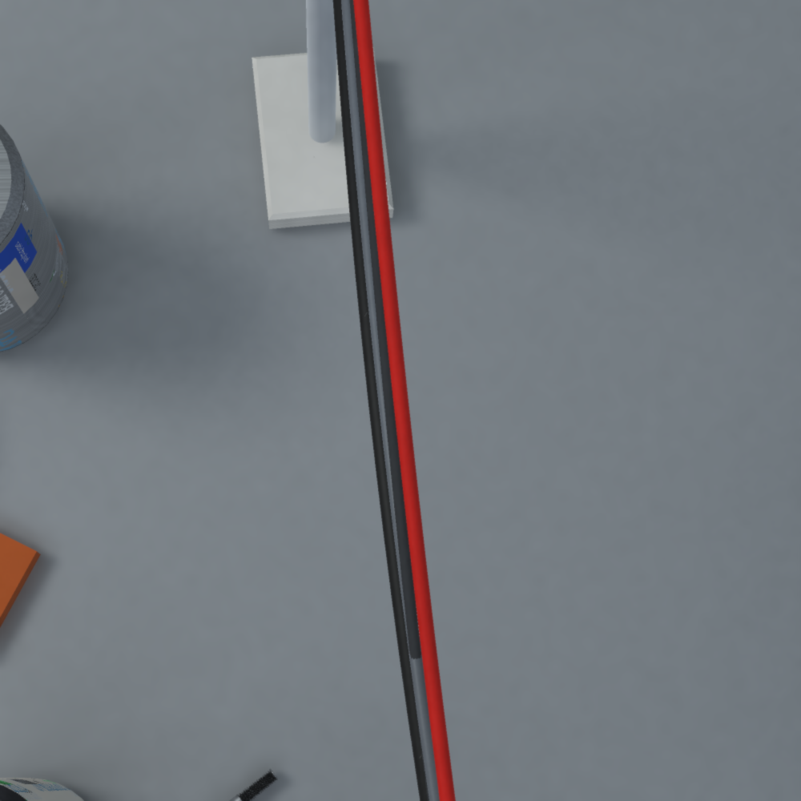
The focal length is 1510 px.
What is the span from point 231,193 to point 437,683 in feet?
1.204

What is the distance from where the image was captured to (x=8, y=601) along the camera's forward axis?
0.627m

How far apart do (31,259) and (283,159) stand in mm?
130

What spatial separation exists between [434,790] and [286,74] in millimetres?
386

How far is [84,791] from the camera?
2.032ft

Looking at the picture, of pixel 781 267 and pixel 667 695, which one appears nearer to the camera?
pixel 667 695

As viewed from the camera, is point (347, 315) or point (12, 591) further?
point (347, 315)

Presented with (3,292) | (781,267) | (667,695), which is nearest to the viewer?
(3,292)

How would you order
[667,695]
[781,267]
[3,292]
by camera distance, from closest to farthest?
[3,292] → [667,695] → [781,267]

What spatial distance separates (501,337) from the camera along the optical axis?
67.6 centimetres

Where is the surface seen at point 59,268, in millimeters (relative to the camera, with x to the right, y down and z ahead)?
(-146, -57, 648)

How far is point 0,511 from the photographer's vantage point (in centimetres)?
64.5

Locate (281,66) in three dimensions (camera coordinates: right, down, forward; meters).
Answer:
(-0.054, -0.152, 0.686)

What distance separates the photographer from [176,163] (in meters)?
0.688

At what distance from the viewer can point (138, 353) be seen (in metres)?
0.665

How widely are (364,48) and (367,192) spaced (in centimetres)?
4.5

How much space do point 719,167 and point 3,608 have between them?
37.6 cm

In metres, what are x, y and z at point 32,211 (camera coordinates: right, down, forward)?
(-0.143, -0.074, 0.586)

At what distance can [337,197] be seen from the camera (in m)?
0.672

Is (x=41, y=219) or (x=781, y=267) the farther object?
(x=781, y=267)

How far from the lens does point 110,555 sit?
0.643 meters

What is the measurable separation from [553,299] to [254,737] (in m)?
0.233

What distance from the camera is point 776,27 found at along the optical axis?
72.0 cm
